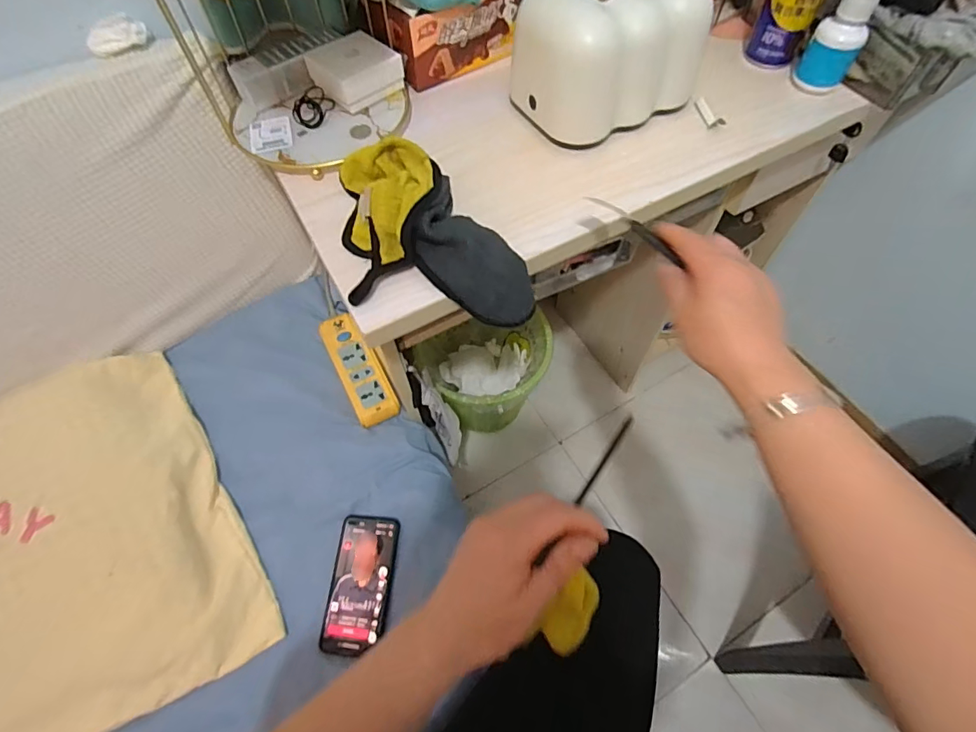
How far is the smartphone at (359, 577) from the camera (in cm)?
57.2
